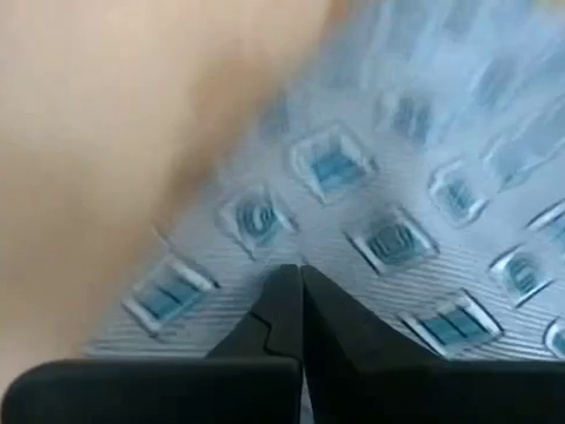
Input: what is distance of the point at column 130, row 226 to the camera
Measure in centimetres. Answer in a sentence.
Output: In this image, the depth of the point at column 130, row 226 is roughly 12.7 cm.
Input: What's the straight distance from the point at column 125, row 184 over to the point at column 304, row 210? Measure in centimetres. Answer in a sentence.
Output: Between the point at column 125, row 184 and the point at column 304, row 210, the distance is 6.1 cm.
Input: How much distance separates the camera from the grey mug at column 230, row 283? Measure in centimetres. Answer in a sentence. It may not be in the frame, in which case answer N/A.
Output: N/A
